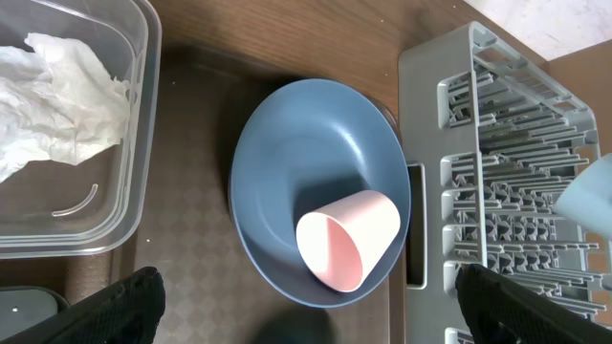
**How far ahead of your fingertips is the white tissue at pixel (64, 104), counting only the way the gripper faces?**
0.090m

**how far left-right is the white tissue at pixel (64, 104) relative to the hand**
left by 0.128m

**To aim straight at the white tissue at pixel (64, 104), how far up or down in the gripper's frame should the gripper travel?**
up by 0.033m

